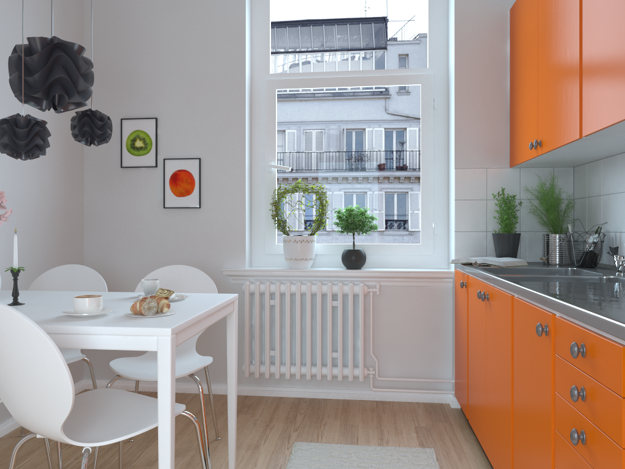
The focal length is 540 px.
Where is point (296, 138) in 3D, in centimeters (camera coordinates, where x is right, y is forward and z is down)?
(0, 358, -60)

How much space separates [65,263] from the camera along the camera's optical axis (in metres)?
3.37

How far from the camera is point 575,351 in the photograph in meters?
1.30

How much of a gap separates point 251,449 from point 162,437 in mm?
1135

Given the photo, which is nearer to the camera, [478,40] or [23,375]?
[23,375]

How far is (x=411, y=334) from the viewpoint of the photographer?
10.9ft

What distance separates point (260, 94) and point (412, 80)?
3.28 feet

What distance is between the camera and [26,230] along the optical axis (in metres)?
2.99

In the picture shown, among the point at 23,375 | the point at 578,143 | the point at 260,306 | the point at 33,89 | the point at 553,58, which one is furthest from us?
the point at 260,306

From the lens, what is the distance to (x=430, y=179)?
346cm

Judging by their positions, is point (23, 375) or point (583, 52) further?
point (583, 52)

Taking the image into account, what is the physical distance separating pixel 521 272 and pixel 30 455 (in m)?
2.52

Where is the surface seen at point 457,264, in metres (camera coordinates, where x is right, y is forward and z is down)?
(0.92, 3.10, 0.20)

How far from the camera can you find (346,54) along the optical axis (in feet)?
11.7

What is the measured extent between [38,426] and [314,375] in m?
2.01

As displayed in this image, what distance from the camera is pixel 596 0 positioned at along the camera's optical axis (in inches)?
77.5

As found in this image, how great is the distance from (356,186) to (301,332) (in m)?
1.00

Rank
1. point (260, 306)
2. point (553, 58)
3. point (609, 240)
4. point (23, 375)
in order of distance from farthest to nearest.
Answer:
point (260, 306) → point (609, 240) → point (553, 58) → point (23, 375)

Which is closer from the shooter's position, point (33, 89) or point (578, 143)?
point (33, 89)

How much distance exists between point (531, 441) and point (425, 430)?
118cm

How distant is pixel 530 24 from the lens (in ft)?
9.07

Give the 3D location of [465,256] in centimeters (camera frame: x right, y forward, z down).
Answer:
(100, 320, 16)

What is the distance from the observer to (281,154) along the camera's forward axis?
11.8 feet
